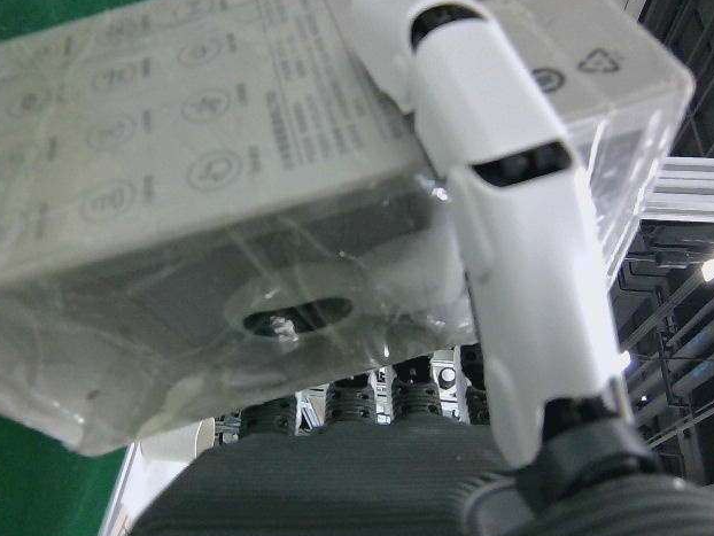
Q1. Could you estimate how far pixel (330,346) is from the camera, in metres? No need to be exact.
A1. About 0.17 metres.

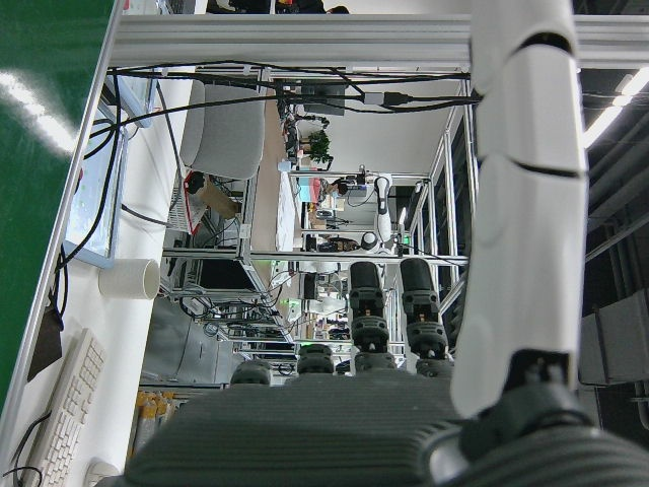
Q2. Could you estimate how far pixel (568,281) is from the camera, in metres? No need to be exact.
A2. About 0.08 metres.

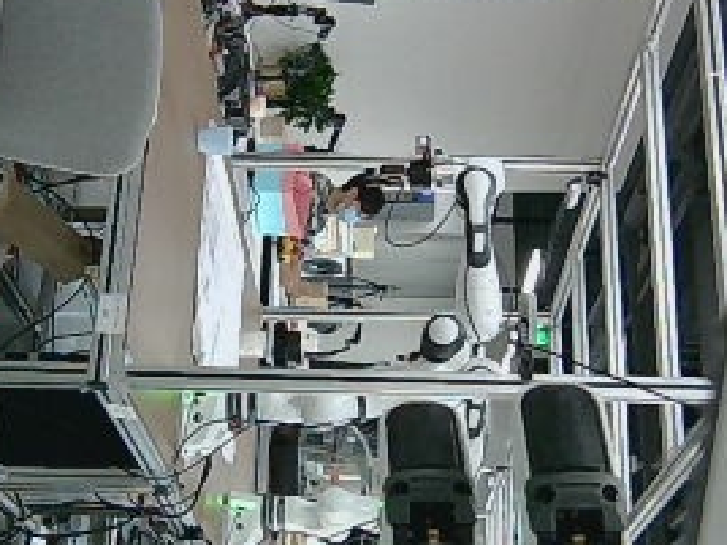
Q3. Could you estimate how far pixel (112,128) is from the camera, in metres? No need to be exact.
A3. About 1.89 metres.

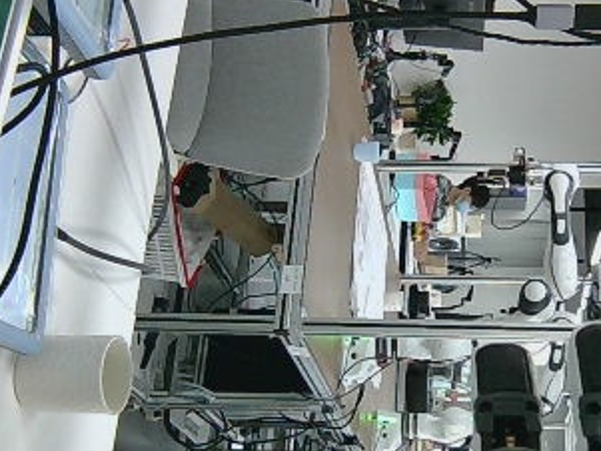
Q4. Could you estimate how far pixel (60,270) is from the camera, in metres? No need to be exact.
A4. About 1.10 metres.

